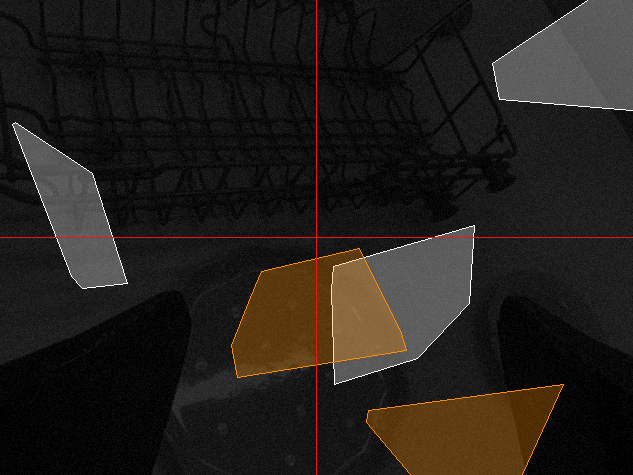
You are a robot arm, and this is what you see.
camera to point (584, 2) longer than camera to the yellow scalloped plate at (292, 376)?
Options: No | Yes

Yes

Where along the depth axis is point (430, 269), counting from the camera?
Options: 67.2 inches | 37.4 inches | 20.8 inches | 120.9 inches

20.8 inches

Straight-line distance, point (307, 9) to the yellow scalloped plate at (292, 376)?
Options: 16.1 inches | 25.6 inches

16.1 inches

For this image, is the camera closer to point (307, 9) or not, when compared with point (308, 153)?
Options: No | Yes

No

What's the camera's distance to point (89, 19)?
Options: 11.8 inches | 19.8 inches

19.8 inches

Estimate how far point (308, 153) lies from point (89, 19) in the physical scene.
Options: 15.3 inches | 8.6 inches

8.6 inches

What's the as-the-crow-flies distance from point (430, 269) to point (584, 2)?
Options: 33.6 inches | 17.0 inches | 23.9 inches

23.9 inches

